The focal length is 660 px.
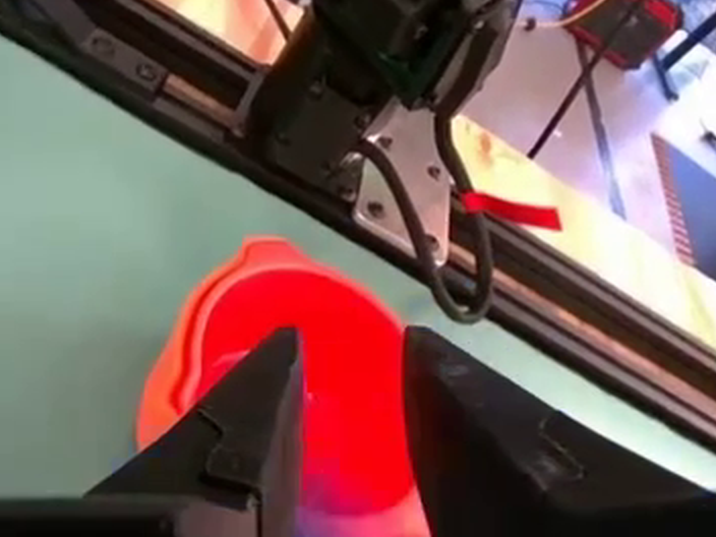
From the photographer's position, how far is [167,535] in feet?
0.113

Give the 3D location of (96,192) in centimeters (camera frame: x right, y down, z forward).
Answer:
(-9.8, -2.9, 23.9)

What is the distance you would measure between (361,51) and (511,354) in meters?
0.159

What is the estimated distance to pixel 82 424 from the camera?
0.192m

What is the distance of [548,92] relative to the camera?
2.755m

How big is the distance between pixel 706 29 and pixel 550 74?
3.814 ft

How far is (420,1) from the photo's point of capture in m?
0.212

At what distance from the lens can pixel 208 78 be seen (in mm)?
297

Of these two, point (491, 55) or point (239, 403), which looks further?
point (491, 55)

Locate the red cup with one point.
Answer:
(308, 346)

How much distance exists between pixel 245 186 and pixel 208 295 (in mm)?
112

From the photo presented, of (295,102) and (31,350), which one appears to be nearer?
(31,350)

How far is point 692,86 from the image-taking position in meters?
3.683

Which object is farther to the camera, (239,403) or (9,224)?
(9,224)

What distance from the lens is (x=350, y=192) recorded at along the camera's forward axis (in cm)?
29.8

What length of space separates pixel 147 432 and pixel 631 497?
0.489 feet

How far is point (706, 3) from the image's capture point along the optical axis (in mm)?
3391

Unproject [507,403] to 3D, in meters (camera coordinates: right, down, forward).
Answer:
(0.017, 0.016, 0.079)
